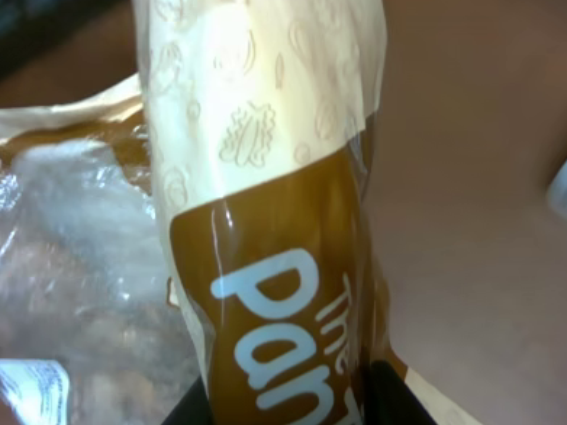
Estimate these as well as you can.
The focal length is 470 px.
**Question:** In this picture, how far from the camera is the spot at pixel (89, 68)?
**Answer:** About 0.44 metres.

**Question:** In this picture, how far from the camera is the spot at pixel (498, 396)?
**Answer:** About 0.28 metres.

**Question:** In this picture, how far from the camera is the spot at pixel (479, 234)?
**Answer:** About 0.33 metres.

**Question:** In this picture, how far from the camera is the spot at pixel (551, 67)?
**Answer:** About 0.39 metres.

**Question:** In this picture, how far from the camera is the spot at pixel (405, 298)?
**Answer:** About 0.31 metres.

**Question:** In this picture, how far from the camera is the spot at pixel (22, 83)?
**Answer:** About 0.44 metres.

